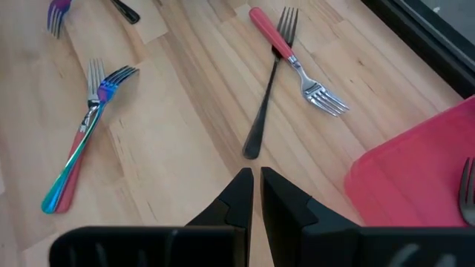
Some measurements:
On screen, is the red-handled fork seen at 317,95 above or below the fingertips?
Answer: above
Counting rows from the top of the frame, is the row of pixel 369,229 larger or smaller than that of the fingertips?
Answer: larger
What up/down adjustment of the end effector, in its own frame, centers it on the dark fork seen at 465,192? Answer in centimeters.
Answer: down: 8.3 cm
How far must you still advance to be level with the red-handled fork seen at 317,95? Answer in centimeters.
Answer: 19.5 cm
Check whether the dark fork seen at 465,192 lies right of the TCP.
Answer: yes
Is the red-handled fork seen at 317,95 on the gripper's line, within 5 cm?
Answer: no
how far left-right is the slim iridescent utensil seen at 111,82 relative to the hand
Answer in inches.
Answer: left: 6.5 in
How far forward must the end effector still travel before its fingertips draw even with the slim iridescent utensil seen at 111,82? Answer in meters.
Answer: 0.208 m
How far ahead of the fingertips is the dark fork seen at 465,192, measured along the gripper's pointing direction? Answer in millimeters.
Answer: 109 mm
